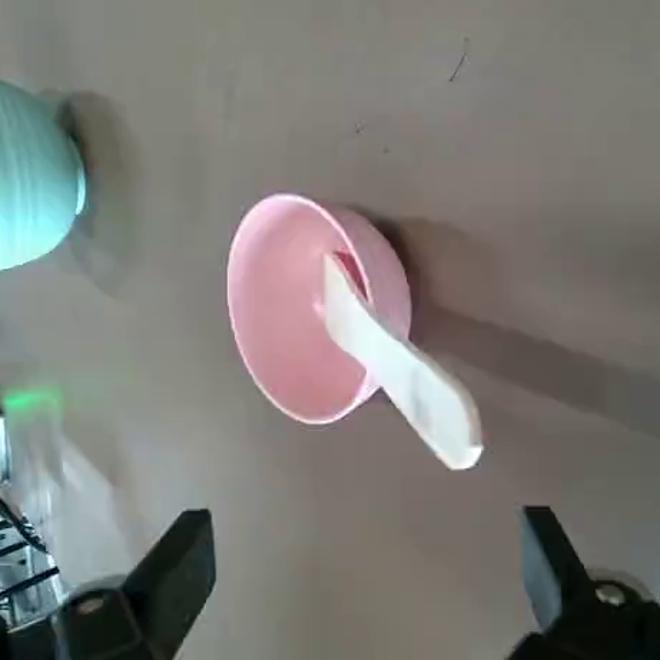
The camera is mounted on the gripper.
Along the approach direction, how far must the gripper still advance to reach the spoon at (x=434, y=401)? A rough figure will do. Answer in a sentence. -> The forward distance from the fingertips along the approach axis to the spoon at (x=434, y=401) is 0.02 metres.
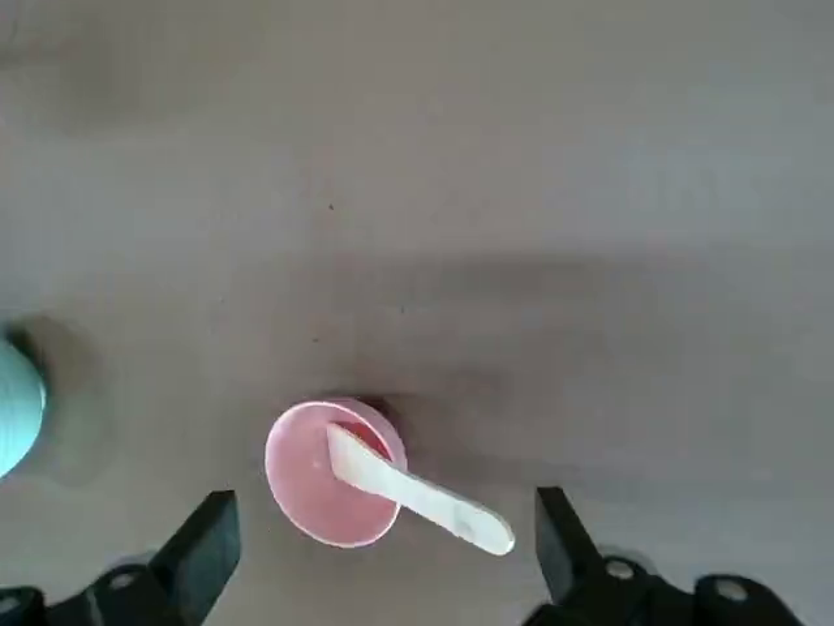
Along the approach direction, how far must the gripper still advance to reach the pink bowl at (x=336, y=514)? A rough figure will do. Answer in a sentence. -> The forward distance from the fingertips along the approach axis to the pink bowl at (x=336, y=514) is 0.25 metres.
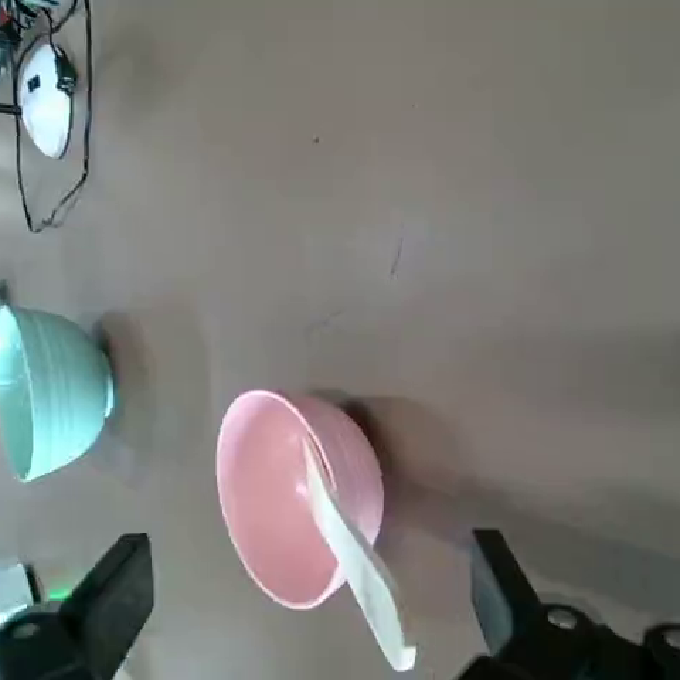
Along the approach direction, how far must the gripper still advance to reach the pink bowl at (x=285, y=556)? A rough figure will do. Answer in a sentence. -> The forward distance from the fingertips along the approach axis to the pink bowl at (x=285, y=556) is 0.16 metres.
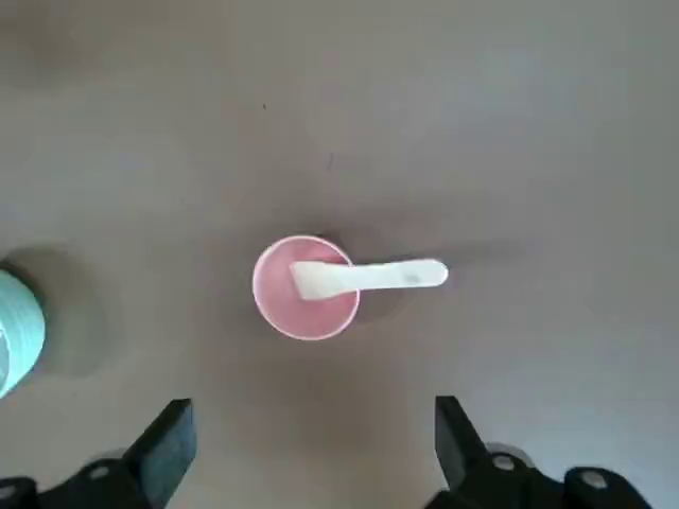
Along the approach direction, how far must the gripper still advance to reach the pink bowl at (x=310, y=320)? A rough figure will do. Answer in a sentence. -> The forward distance from the fingertips along the approach axis to the pink bowl at (x=310, y=320) is 0.32 metres.
